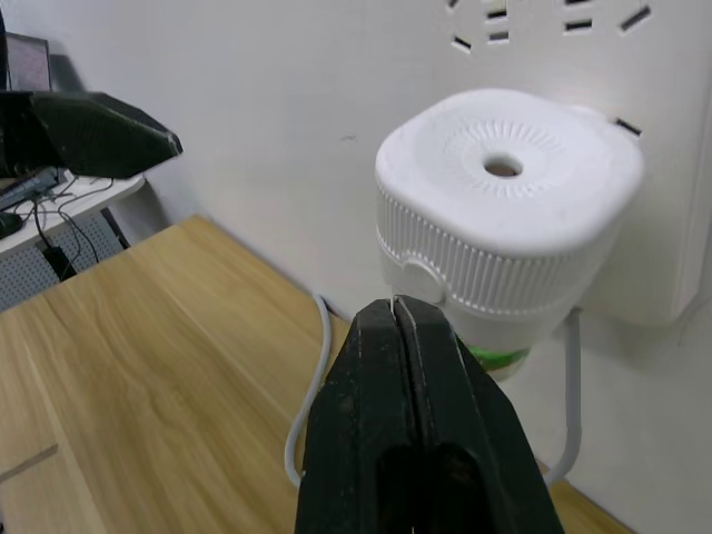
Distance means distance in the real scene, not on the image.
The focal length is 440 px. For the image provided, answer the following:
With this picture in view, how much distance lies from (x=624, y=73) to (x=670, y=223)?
47mm

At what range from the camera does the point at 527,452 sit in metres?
0.061

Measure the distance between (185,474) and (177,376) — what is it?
3.86 inches

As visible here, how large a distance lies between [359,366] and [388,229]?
0.167 feet

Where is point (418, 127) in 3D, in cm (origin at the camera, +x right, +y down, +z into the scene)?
(1.7, -3.8, 11.5)

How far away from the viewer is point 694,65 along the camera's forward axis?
0.104 m

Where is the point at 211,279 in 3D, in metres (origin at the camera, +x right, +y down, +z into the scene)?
(-0.165, 0.012, 0.501)

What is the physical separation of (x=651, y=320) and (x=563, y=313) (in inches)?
2.66

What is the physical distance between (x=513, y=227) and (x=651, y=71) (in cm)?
6.5

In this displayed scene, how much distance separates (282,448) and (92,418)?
0.587 feet

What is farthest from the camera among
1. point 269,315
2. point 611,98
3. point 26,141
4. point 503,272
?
point 269,315

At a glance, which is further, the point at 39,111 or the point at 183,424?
the point at 183,424

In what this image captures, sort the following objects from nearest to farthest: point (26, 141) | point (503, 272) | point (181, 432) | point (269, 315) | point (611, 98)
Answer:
point (503, 272), point (611, 98), point (26, 141), point (181, 432), point (269, 315)

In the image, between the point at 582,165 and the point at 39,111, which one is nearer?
the point at 582,165

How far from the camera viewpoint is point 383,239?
11.8cm

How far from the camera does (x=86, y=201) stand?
31.23 inches

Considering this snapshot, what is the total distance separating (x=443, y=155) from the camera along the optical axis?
10.9 centimetres

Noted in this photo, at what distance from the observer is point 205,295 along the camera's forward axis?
0.480 meters

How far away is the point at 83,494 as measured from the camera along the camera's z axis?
326 millimetres

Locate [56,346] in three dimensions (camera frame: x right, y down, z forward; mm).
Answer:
(-313, 80, 451)

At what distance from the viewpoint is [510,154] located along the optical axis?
10.9 cm

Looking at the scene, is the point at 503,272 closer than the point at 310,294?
Yes

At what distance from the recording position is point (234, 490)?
1.028 feet
